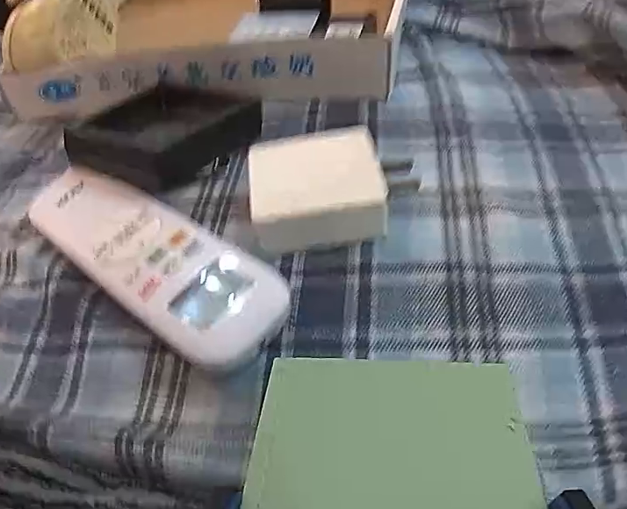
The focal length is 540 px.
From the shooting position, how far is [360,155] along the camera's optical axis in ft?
0.67

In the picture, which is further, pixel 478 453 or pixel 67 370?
pixel 67 370

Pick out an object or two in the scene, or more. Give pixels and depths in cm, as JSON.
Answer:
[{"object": "black tray", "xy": [162, 125], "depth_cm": 25.3}, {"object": "plaid cloth", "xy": [616, 226], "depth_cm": 19.6}, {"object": "flat green board", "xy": [388, 438], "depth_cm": 11.7}, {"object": "white adapter", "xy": [318, 187], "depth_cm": 19.5}, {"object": "white remote", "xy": [160, 265], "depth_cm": 18.6}]

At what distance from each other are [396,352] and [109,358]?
0.10 metres

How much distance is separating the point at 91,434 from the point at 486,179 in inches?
7.06

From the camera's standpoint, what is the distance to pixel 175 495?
0.450ft

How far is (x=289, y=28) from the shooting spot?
289 mm

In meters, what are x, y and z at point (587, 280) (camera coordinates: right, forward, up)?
(0.099, 0.179, -0.007)

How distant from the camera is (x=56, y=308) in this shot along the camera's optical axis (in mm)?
200

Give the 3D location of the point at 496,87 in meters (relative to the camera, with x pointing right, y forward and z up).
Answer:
(0.094, 0.270, 0.093)

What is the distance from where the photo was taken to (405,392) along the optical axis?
0.13m

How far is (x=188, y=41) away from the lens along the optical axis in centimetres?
33.4

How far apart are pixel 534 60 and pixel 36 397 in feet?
1.00

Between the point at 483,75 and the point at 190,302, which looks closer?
the point at 190,302

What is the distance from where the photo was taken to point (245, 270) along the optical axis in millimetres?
179

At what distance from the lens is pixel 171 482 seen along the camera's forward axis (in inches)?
5.55

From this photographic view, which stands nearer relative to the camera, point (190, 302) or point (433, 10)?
point (190, 302)

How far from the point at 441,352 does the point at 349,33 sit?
194mm
